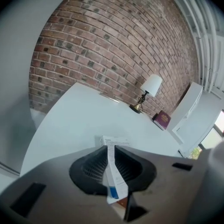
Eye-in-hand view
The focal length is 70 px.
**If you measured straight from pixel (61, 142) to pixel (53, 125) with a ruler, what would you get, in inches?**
around 2 inches

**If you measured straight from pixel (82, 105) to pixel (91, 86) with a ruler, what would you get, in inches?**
around 12 inches

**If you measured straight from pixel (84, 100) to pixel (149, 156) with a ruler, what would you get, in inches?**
around 12 inches

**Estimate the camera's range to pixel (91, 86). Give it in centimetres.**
around 51 centimetres

